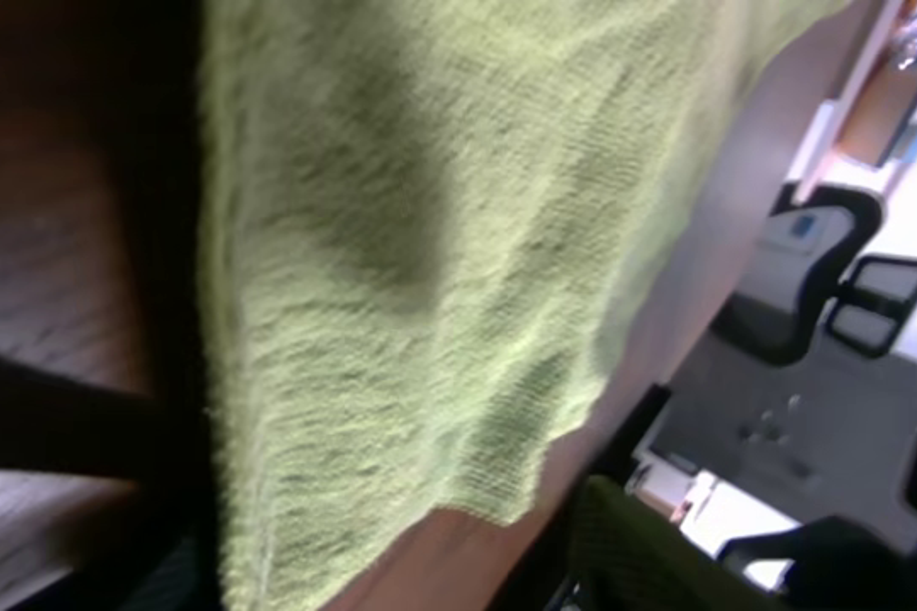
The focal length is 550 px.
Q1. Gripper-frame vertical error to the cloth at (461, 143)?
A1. Move the gripper 5.5 cm up.

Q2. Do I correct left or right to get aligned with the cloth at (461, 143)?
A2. Right, judging by the image.

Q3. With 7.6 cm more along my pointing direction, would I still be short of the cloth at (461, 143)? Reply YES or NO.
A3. NO

